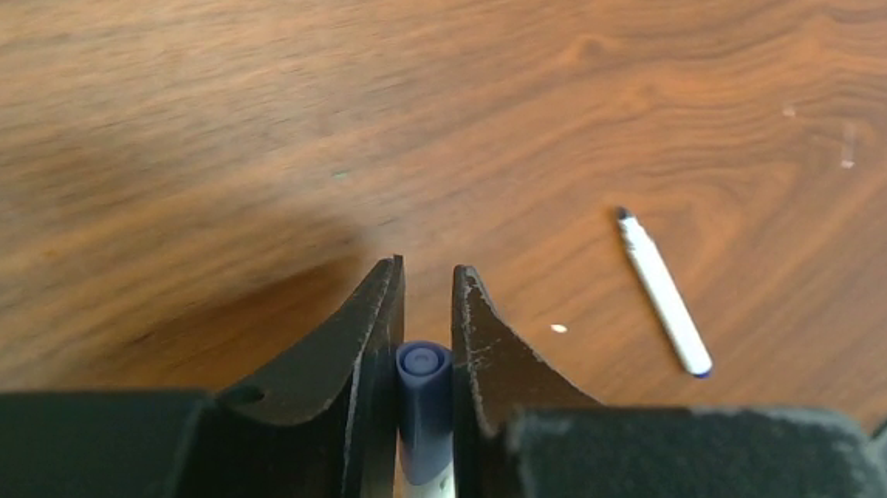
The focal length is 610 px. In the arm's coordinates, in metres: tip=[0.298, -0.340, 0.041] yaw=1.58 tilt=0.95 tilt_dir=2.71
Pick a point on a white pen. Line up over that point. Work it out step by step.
White pen: at (643, 252)
Going straight down, the gripper lands at: (380, 265)
Error right in the image ≈ 0.104 m
Error up in the image ≈ -0.002 m
Image right, in the arm's axes = (cos(yaw), sin(yaw)) = (cos(1.58), sin(1.58)) = (-0.009, 1.000)
Image up, in the arm's axes = (-sin(yaw), cos(yaw)) = (-1.000, -0.009)
Move = error right · image right + error up · image up = 0.104 · (-0.009, 1.000) + (-0.002) · (-1.000, -0.009) = (0.001, 0.104) m
Target = tip + move = (0.298, -0.340) + (0.001, 0.104) = (0.299, -0.236) m
Distance to move = √(0.001² + 0.104²) = 0.104 m
Already lined up (within 0.02 m)? 0.104 ≥ 0.02, so no
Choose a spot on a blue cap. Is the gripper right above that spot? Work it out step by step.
Blue cap: at (423, 361)
Going straight down, the gripper lands at: (380, 265)
Error right in the image ≈ -0.015 m (measured parallel to the ground, though from here the point appears right of the landing spot)
Error up in the image ≈ -0.011 m
Image right, in the arm's axes = (cos(yaw), sin(yaw)) = (cos(1.58), sin(1.58)) = (-0.009, 1.000)
Image up, in the arm's axes = (-sin(yaw), cos(yaw)) = (-1.000, -0.009)
Move = error right · image right + error up · image up = -0.015 · (-0.009, 1.000) + (-0.011) · (-1.000, -0.009) = (0.011, -0.015) m
Target = tip + move = (0.298, -0.340) + (0.011, -0.015) = (0.309, -0.355) m
Distance to move = √(0.011² + (-0.015)²) = 0.019 m
Lined up (within 0.02 m)? 0.019 < 0.02, so yes
